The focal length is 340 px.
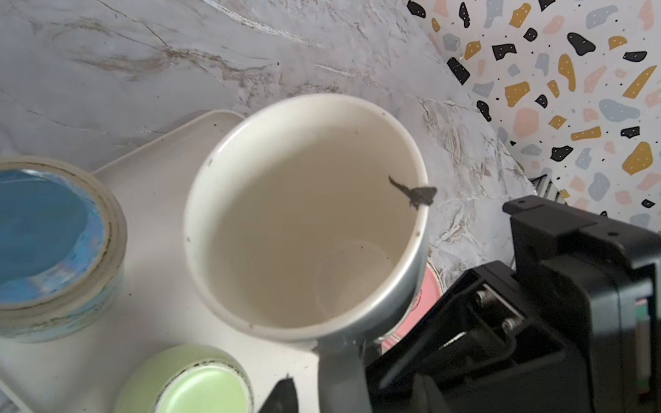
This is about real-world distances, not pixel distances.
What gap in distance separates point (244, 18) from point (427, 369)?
0.447 meters

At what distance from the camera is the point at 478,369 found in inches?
4.27

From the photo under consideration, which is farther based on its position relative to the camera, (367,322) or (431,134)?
(431,134)

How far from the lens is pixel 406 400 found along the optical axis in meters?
0.116

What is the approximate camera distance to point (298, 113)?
12.7 centimetres

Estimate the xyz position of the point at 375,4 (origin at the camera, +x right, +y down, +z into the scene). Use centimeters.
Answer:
(8.3, -33.5, 60.1)

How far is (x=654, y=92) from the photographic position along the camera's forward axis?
0.548m

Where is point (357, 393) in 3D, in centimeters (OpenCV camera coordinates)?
(0.8, 4.8, 9.3)

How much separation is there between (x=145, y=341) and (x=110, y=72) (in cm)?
23.7

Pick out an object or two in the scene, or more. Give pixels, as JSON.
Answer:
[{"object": "grey ceramic mug", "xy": [299, 213]}]

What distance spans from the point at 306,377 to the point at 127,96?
1.012 feet

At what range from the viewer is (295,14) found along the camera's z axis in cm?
49.4

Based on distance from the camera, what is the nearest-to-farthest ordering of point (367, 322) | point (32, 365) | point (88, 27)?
point (367, 322) → point (32, 365) → point (88, 27)

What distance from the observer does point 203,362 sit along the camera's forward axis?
0.211 metres

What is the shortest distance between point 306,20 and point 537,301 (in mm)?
488

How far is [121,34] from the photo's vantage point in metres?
0.364

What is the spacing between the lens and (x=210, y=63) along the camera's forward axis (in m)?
0.402

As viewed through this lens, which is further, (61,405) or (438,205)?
(438,205)
